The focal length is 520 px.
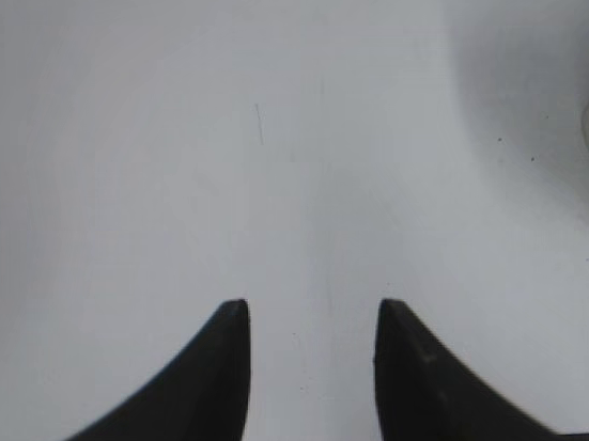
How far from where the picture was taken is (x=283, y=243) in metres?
0.393

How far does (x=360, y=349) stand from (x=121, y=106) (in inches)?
10.63

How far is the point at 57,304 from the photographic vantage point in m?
0.386

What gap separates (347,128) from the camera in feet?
1.372

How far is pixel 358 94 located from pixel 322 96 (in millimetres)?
30

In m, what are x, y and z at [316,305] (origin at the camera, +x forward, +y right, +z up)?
(0.379, 0.016, -0.061)

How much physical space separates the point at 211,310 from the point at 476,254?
0.644 ft

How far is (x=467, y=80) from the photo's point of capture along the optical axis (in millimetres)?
427

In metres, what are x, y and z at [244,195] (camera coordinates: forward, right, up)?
(0.405, -0.039, 0.019)

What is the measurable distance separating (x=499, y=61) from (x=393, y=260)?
0.193 metres

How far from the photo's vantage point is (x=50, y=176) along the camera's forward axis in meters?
0.415

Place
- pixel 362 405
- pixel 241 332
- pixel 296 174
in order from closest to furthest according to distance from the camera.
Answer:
pixel 241 332 → pixel 362 405 → pixel 296 174

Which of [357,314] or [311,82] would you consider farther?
[311,82]

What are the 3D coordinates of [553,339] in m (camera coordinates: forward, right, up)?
(0.367, 0.178, -0.081)

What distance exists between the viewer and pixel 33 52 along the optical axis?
448 mm

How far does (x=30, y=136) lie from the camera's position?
0.426m

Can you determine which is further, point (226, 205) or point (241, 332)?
point (226, 205)

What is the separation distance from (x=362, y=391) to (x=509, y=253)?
0.145 meters

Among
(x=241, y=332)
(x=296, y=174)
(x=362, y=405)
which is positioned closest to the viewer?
(x=241, y=332)

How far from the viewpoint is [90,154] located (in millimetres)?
420

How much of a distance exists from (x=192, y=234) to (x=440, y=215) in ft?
0.614

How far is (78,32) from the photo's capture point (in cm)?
45.3

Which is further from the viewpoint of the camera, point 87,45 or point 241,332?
point 87,45
